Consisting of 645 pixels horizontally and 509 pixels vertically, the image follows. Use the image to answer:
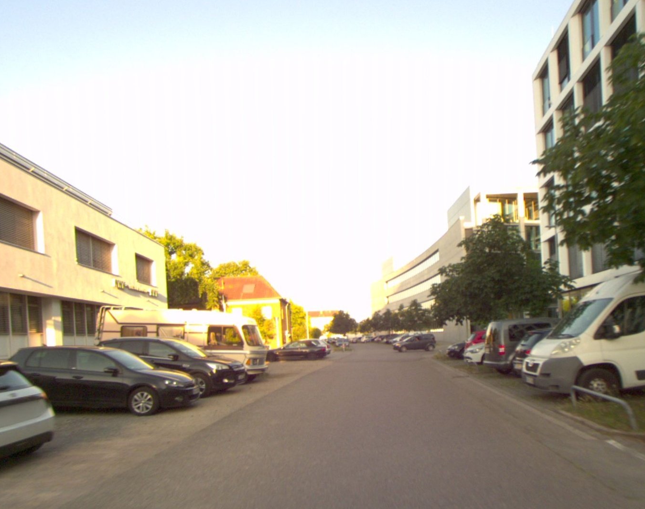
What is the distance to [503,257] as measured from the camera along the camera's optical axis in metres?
15.8

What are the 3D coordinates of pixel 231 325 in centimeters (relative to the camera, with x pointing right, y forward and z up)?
(-305, 1488, -248)

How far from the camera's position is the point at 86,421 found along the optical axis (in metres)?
9.29

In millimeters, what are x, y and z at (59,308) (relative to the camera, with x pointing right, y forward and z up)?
(-11556, 19897, -2519)

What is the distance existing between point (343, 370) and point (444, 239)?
45535 millimetres

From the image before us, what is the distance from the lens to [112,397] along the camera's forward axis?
354 inches

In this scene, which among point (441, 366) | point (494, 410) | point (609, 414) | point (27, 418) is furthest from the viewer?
point (441, 366)

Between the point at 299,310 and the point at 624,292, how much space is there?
54.3 m

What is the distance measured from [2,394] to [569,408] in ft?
28.1

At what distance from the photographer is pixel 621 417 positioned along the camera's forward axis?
6.54 meters

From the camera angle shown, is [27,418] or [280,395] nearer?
[27,418]

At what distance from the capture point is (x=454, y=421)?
7.65 metres

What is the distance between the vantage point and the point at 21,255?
1753cm

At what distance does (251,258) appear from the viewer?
2757 inches

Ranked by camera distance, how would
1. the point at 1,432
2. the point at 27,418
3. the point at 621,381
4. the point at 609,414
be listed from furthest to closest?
the point at 621,381 → the point at 609,414 → the point at 27,418 → the point at 1,432

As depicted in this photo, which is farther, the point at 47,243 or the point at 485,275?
the point at 47,243

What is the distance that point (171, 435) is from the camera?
7.56 meters

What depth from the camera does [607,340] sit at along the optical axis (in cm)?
747

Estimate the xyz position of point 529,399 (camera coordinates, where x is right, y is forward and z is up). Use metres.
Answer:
(4.76, 9.25, -3.30)

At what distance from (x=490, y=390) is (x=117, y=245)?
2162 cm

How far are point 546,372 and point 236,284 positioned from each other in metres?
44.9

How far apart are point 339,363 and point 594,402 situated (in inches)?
734

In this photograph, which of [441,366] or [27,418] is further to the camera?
[441,366]
